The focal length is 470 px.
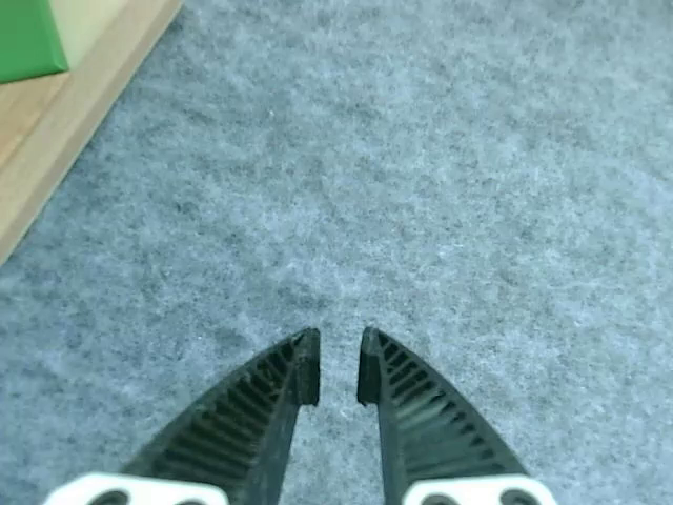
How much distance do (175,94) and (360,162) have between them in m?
0.063

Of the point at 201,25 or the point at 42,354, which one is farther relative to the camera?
the point at 201,25

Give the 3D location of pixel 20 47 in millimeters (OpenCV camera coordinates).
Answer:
(-95, -59, 135)

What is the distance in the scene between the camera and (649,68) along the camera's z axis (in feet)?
0.622

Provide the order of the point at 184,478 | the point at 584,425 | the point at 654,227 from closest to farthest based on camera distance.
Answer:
the point at 184,478
the point at 584,425
the point at 654,227

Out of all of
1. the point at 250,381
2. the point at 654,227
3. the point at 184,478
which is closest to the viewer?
the point at 184,478

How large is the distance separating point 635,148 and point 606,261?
1.89 inches

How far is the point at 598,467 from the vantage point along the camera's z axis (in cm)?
15.2

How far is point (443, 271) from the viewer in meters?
0.156

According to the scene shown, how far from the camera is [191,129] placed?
0.150 meters

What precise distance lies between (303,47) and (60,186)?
0.291 feet

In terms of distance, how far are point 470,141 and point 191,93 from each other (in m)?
0.095

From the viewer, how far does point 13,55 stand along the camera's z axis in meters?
0.134

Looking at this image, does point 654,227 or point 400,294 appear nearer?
point 400,294

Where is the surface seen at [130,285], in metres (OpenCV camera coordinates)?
(-0.063, 0.009, 0.136)

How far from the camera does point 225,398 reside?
0.094 metres

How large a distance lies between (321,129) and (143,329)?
8.3cm

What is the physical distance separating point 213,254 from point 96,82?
0.061 meters

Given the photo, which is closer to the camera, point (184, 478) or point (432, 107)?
point (184, 478)

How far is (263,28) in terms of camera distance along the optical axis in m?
0.162

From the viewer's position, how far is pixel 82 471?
0.124 meters

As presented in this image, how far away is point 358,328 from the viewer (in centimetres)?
14.7

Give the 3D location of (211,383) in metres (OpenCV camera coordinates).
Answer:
(-0.040, 0.037, 0.135)
